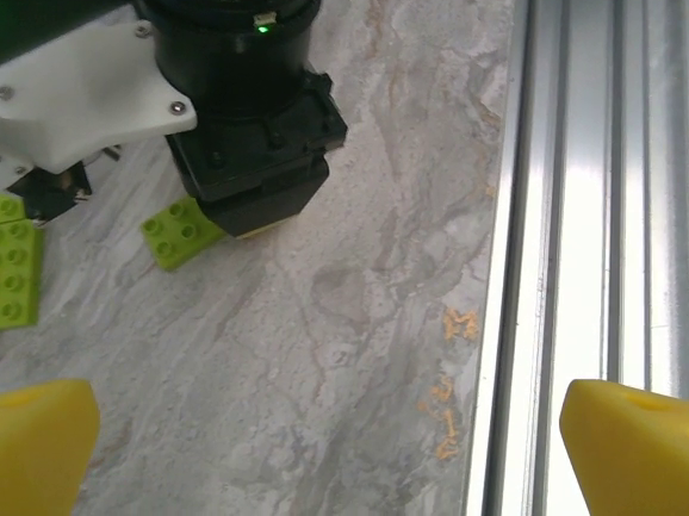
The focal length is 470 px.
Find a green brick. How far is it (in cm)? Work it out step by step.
Location: (178, 232)
Opposite edges: (165, 210), (195, 254)
Apparent size = √((195 - 165)² + (254 - 210)²) = 53 px
Real size ≈ 3.1 cm
Depth = focal length × real size / apparent size = 470 × 3.1 / 53 = 27.5 cm
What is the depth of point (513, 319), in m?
0.231
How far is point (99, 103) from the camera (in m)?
0.153
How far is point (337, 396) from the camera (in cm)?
23.0
